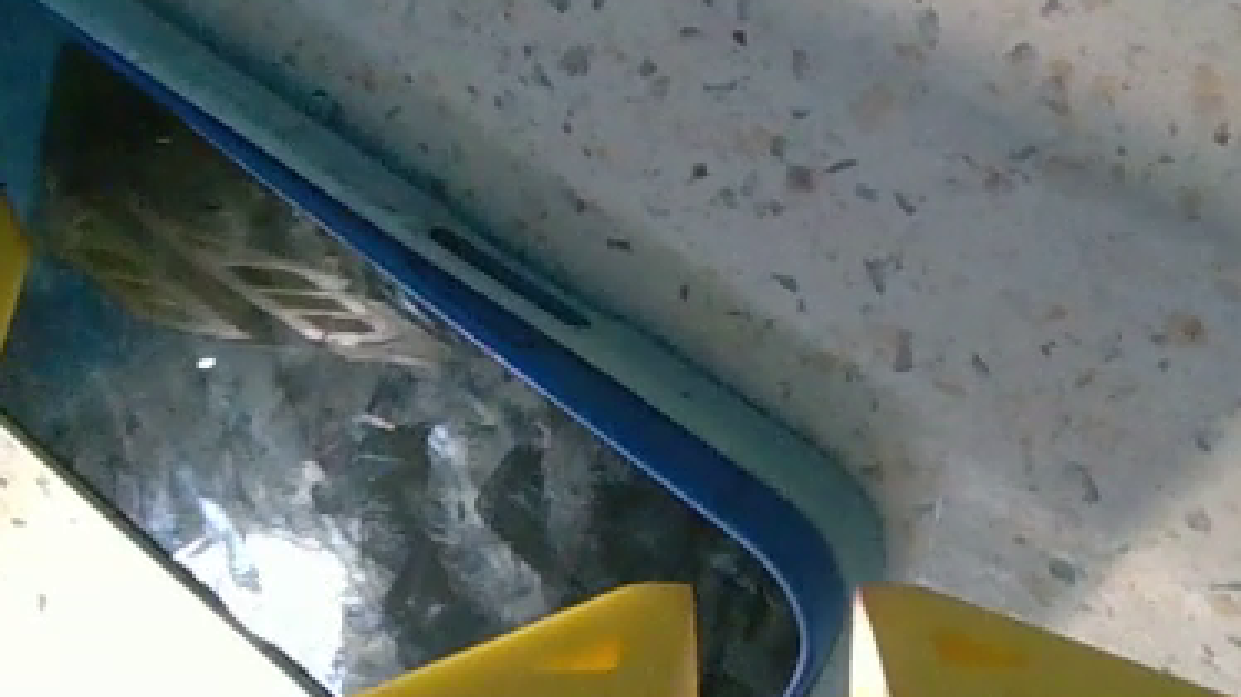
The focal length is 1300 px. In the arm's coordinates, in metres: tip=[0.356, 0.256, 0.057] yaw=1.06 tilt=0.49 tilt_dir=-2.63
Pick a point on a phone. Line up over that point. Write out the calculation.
Phone: pixel (386, 439)
Where the gripper would land: (959, 418)
Error right in the picture ≈ -0.072 m
Error up in the picture ≈ -0.013 m
Picture right, in the arm's axes = (cos(yaw), sin(yaw)) = (cos(1.06), sin(1.06)) = (0.489, 0.872)
Picture up, in the arm's axes = (-sin(yaw), cos(yaw)) = (-0.872, 0.489)
Move = error right × picture right + error up × picture up = -0.072 × (0.489, 0.872) + (-0.013) × (-0.872, 0.489) = (-0.024, -0.069) m
Goal = tip + move = (0.356, 0.256) + (-0.024, -0.069) = (0.332, 0.187) m
Distance to move = √((-0.024)² + (-0.069)²) = 0.073 m
Lined up to begin with (within 0.02 m)? 0.073 ≥ 0.02, so no
